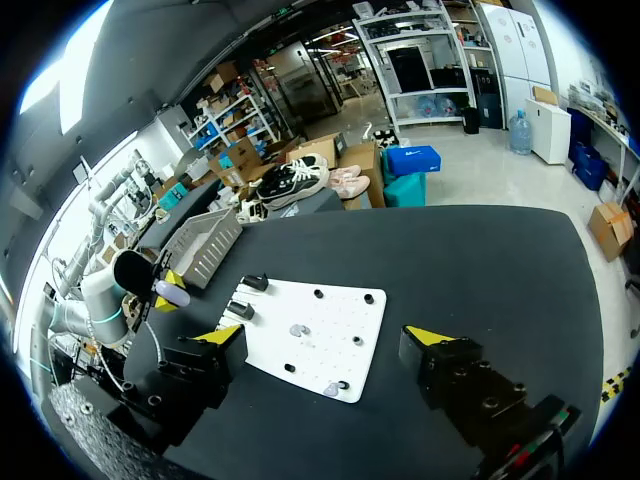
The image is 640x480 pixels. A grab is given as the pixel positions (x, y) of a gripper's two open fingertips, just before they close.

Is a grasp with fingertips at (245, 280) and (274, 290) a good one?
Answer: Yes

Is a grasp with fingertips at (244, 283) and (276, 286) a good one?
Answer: Yes

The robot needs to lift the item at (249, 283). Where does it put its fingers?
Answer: [[252, 300], [264, 271]]

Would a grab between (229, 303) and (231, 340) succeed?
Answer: No

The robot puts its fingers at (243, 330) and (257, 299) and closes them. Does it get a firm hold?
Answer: Yes

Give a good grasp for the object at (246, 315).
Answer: [[243, 295], [246, 333]]

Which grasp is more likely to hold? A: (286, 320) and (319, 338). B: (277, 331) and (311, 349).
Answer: A

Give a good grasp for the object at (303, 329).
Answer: [[298, 344], [301, 321]]

